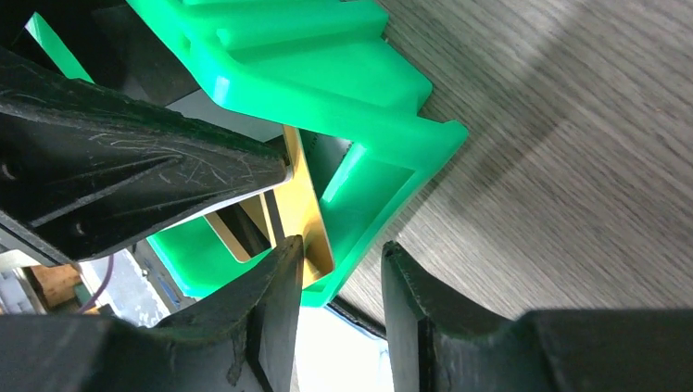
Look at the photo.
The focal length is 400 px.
(1) Determine whether the surface at (652, 194) or the surface at (474, 154) is closer to the camera.
Solution: the surface at (652, 194)
(2) Find the real distance, not the image one, between the surface at (474, 154) and the surface at (652, 194). I need it in cm.
Solution: about 5.3 centimeters
(3) i need the depth for the surface at (45, 117)
I need it in cm.
Solution: about 9.9 centimeters
(4) I'm trying to figure out if the surface at (664, 272) or the surface at (363, 321) is closer to the camera. Which?
Solution: the surface at (664, 272)
(5) How far does the camera sit from the surface at (542, 134)? I need it in cm.
Solution: about 12.3 centimeters
